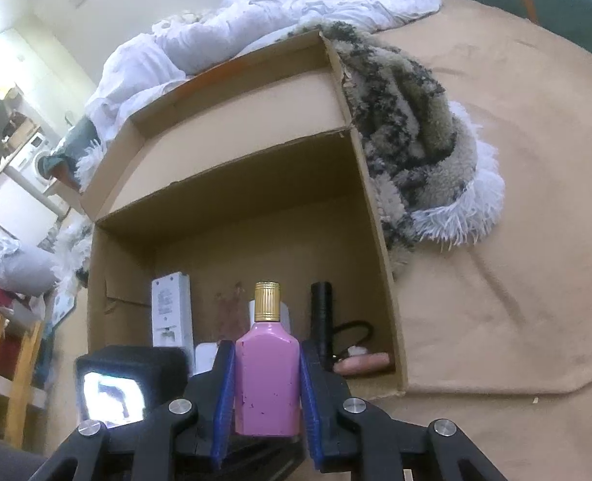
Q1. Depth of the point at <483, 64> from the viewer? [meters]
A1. I'd estimate 0.462 m.

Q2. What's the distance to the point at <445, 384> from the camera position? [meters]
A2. The point at <445, 384> sits about 0.198 m away.

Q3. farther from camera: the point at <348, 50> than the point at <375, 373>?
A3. yes

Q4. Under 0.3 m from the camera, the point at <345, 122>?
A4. yes

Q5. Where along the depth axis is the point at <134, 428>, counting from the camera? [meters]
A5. Approximately 0.062 m.

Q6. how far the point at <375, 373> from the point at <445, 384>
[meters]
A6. Looks like 0.061 m.

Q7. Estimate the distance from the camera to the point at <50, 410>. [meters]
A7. Around 0.882 m.

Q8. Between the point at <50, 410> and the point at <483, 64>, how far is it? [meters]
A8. My estimate is 1.989 m.

